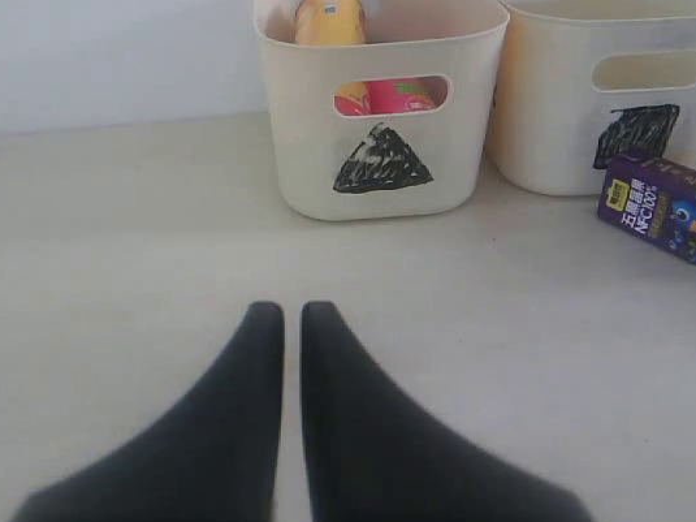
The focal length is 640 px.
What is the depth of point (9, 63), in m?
0.658
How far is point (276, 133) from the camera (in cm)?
47.4
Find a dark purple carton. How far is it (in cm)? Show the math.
Location: (662, 206)
Edges: (651, 243), (683, 166)
Span in pixels = sqrt((683 - 651)**2 + (243 - 166)**2) = 83 px
Actual span ~ 5.8 cm
Distance from the camera = focal length * actual span / span in pixels = 640 * 5.8 / 83 = 44.7 cm
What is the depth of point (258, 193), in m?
0.553
